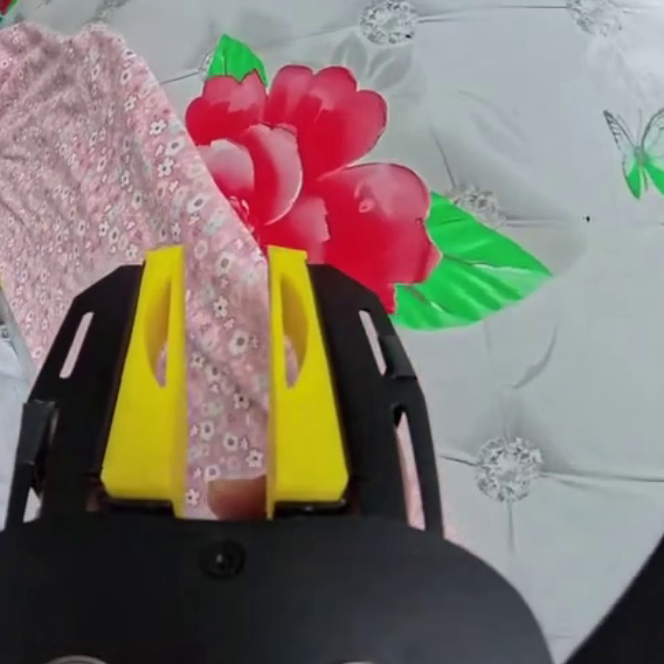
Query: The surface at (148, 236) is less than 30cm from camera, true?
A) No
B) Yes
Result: B)
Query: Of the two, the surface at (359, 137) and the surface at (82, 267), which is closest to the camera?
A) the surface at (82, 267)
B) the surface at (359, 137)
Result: B)
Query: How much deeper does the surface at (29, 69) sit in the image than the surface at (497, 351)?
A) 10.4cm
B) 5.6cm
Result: A)
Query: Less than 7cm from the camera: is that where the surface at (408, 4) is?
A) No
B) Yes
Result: A)
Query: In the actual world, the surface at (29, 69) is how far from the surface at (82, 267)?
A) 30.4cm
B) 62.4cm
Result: A)
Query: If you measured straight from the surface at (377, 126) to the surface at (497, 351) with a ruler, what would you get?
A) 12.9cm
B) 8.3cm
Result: A)
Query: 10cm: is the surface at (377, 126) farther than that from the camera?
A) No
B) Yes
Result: B)
